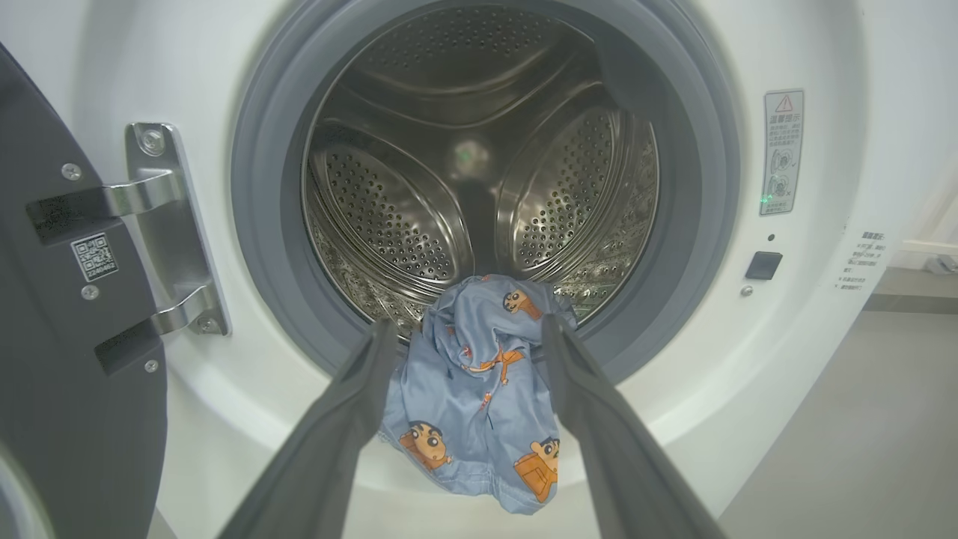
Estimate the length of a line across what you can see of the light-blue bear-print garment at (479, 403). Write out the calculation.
Real size: about 19.7 cm
Endpoints: (463, 493), (502, 276)
Size in the image = sqrt((502 - 463)^2 + (493 - 276)^2) = 220 px
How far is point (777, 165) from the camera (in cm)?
23.0
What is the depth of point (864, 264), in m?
0.249
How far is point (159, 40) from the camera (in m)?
0.173
